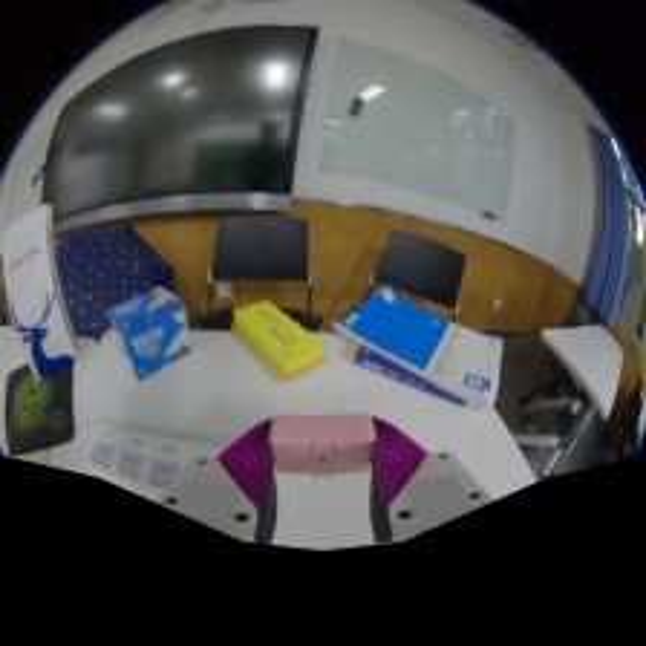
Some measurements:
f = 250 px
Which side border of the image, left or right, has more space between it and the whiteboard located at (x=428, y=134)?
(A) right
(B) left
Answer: B
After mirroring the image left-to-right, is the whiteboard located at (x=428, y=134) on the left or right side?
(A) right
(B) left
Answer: B
